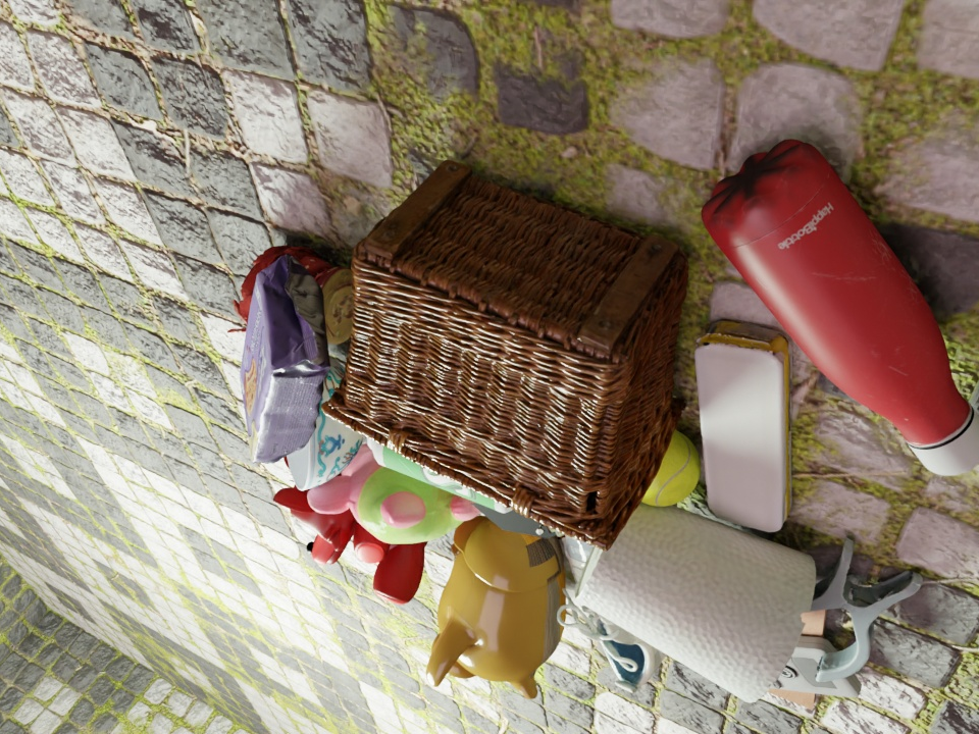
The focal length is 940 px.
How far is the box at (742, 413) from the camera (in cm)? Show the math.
Edges: (742, 322), (742, 526)
True span parallel to the image plane ≈ 15.6 cm
Apparent span = 526 - 322 = 204 px
Distance = focal length * true span / apparent span = 940 * 15.6 / 204 = 71.9 cm
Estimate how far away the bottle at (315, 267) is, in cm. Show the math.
Edges: (234, 302), (351, 332)
True span parallel to the image plane ≈ 11.0 cm
Apparent span = sqrt((351 - 234)^2 + (332 - 302)^2) = 121 px
Distance = focal length * true span / apparent span = 940 * 11.0 / 121 = 85.5 cm
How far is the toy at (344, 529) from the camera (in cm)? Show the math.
Edges: (274, 499), (424, 565)
True span parallel to the image plane ≈ 19.1 cm
Apparent span = sqrt((424 - 274)^2 + (565 - 499)^2) = 164 px
Distance = focal length * true span / apparent span = 940 * 19.1 / 164 = 109.5 cm
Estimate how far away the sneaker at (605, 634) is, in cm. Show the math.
Edges: (560, 539), (645, 685)
True span parallel to the image plane ≈ 17.1 cm
Apparent span = sqrt((645 - 560)^2 + (685 - 539)^2) = 169 px
Distance = focal length * true span / apparent span = 940 * 17.1 / 169 = 95.1 cm
